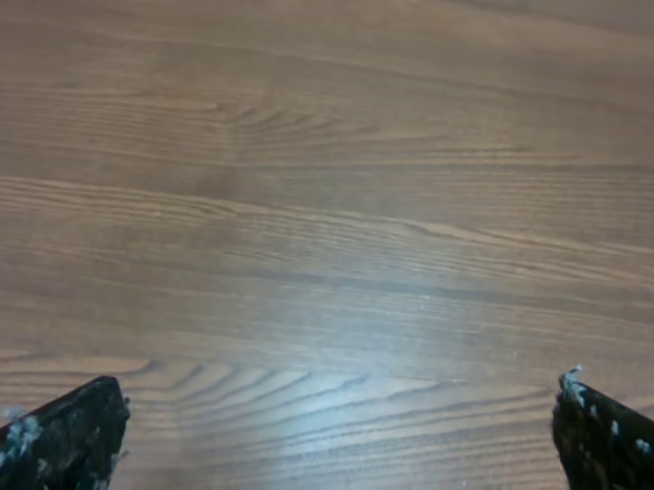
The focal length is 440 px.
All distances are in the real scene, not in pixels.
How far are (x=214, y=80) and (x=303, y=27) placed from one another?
14.5 centimetres

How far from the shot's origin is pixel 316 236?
445 mm

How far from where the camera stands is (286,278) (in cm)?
42.3

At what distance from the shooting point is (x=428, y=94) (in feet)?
1.79

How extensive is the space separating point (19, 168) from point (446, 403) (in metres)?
0.46

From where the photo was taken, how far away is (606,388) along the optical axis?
41.6cm

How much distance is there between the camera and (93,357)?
14.66 inches

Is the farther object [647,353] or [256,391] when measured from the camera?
[647,353]

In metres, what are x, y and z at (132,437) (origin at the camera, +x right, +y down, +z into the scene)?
(-0.152, 0.152, 0.351)

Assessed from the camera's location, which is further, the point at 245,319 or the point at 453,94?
the point at 453,94

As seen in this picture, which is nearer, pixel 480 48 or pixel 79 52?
pixel 79 52

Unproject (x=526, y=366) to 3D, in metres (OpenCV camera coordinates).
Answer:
(0.191, 0.117, 0.415)

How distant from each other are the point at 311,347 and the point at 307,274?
70 mm

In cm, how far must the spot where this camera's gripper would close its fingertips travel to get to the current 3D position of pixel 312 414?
30.0

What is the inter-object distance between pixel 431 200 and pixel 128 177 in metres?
0.31

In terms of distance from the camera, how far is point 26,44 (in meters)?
0.50

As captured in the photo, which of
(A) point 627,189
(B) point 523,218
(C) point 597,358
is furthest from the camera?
(A) point 627,189

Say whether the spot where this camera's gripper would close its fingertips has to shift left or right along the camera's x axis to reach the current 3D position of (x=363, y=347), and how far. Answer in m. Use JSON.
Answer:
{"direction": "right", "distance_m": 0.030}

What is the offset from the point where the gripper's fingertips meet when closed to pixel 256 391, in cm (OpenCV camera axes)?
(-6.2, 9.0, 28.2)

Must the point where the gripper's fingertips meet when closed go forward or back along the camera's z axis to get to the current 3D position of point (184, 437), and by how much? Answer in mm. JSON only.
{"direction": "forward", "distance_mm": 261}

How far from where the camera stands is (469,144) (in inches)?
20.51

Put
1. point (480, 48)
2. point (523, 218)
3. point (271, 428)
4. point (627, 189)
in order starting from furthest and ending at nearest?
point (480, 48) > point (627, 189) > point (523, 218) > point (271, 428)

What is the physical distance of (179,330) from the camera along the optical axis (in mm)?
390

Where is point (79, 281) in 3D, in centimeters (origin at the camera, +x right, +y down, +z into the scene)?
(-21.8, 3.2, 39.7)

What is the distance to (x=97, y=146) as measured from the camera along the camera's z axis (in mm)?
457

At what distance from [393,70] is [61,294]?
443mm

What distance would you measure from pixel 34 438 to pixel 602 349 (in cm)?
49.2
